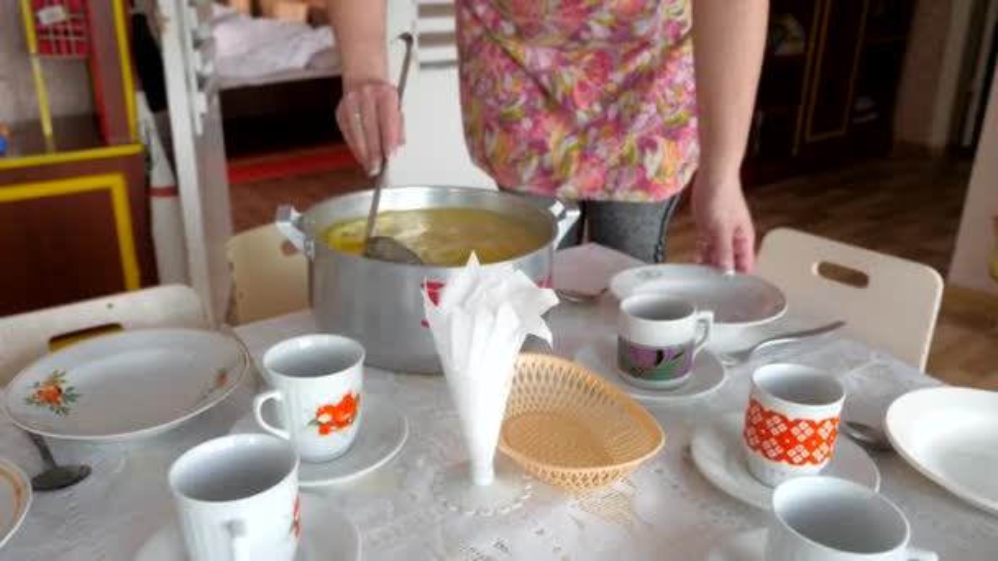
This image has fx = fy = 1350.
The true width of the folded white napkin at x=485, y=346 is 0.1 metres.
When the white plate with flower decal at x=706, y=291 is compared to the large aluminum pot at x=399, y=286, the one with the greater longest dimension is the large aluminum pot.
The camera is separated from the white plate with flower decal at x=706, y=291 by 1.6 metres.
